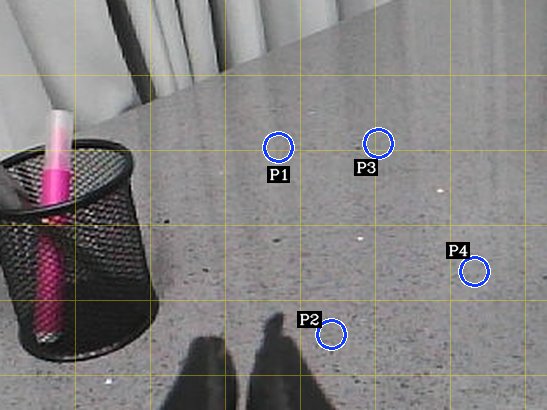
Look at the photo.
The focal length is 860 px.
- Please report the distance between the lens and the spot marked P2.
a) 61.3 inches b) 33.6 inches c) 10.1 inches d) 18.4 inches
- d)
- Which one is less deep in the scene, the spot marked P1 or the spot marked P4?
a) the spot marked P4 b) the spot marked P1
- a)
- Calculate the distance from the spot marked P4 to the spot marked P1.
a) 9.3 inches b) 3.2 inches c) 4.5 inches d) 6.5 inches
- a)
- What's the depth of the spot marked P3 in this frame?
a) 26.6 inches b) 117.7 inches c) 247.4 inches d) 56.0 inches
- a)
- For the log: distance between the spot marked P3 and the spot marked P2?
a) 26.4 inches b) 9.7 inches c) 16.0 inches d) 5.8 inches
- b)
